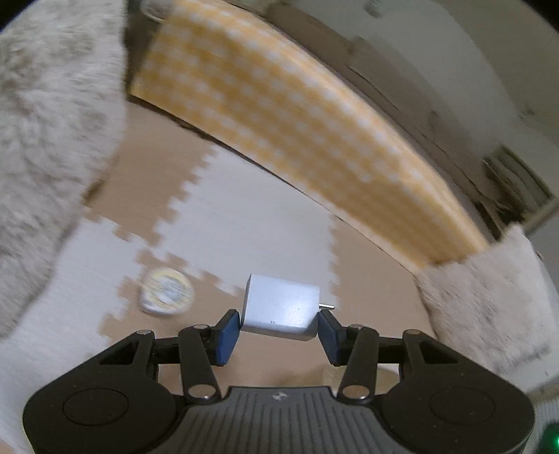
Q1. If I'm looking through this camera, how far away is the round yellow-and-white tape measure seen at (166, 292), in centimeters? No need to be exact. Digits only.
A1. 25

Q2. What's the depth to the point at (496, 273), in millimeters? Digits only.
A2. 485

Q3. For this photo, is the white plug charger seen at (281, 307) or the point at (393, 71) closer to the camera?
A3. white plug charger seen at (281, 307)

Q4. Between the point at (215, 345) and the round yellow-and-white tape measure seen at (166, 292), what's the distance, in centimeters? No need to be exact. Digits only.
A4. 17

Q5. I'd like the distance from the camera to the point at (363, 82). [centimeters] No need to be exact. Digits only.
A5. 116

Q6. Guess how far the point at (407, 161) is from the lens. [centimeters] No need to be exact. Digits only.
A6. 44

